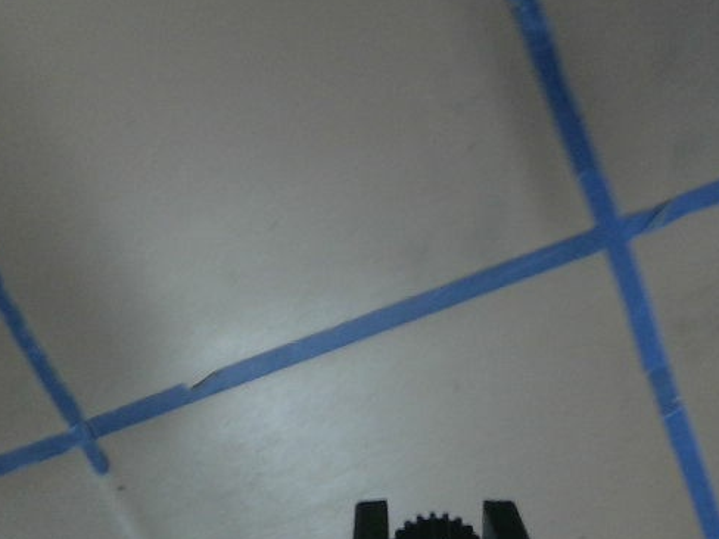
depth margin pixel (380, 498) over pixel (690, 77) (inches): 2.2
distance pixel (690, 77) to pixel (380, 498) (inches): 8.5
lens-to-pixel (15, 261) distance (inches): 11.5
